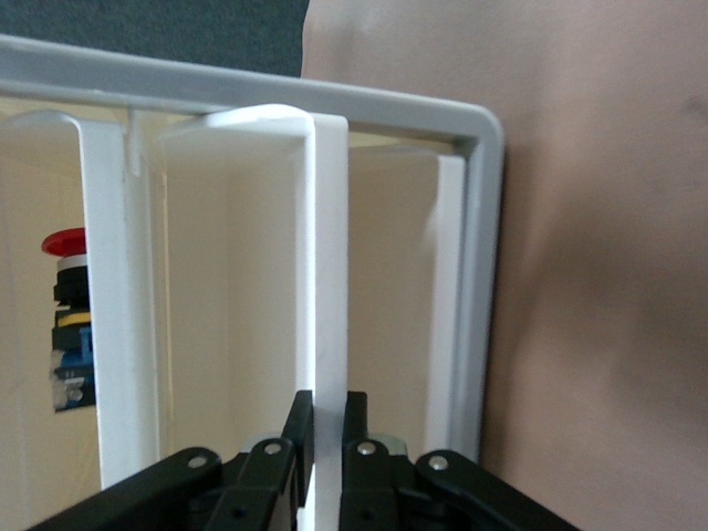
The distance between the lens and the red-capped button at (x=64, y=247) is 18.1 cm.
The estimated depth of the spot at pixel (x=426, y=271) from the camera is 19.9 cm.
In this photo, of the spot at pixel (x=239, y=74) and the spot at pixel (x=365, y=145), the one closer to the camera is the spot at pixel (x=239, y=74).
